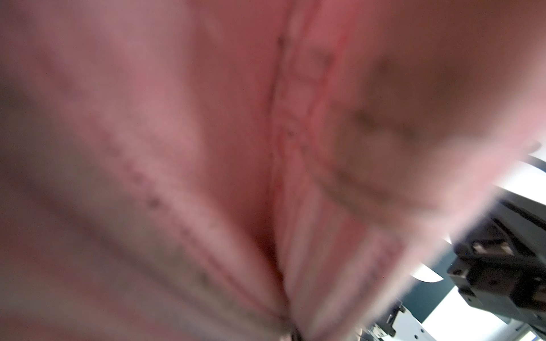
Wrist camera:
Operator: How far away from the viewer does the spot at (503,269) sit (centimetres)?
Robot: 15.4 centimetres, roughly.
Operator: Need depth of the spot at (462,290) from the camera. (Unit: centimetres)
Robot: Maybe 16.7 centimetres.
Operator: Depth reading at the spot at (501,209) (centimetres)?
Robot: I'd say 15.0 centimetres.
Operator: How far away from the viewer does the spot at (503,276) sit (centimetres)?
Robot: 15.1 centimetres from the camera.
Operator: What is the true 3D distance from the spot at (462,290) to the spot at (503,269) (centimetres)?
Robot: It comes to 3.4 centimetres.
